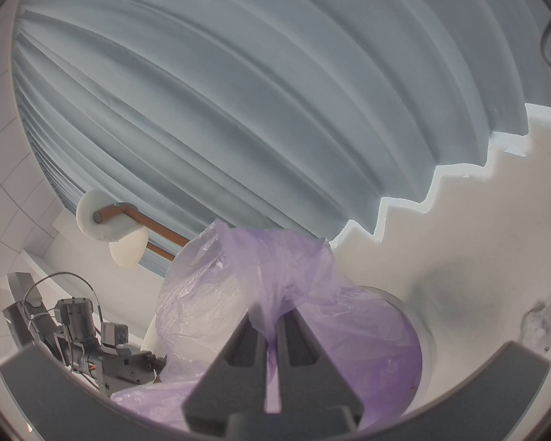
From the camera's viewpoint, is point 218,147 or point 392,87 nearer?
point 392,87

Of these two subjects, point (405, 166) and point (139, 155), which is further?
point (139, 155)

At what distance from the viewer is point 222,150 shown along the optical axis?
462 millimetres

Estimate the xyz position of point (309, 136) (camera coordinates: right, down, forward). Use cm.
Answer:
(8.8, -21.6, 41.4)

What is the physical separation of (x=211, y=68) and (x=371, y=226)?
625 mm

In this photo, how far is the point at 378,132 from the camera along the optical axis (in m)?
0.313

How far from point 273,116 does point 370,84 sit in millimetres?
235

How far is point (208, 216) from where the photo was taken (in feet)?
2.519

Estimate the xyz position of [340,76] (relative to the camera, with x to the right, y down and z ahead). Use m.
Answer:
(0.124, -0.268, 0.251)

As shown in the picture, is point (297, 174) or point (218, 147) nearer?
point (218, 147)

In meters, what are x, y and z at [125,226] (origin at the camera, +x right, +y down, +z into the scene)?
(-0.378, 0.019, 0.350)

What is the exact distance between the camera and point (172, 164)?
565mm

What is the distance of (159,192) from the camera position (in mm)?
683

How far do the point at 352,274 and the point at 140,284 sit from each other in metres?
2.904

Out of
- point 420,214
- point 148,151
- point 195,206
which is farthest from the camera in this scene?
point 195,206

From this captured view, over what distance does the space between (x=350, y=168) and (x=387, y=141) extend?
159mm

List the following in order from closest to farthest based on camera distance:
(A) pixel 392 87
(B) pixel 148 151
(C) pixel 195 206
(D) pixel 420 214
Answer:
(A) pixel 392 87
(D) pixel 420 214
(B) pixel 148 151
(C) pixel 195 206

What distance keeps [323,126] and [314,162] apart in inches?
4.47

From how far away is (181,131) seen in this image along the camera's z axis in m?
0.423

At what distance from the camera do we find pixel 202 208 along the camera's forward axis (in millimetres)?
737

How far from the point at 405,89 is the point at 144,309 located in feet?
11.154

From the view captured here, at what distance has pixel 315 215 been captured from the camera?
1.964ft

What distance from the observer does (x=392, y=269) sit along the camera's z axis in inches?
16.65
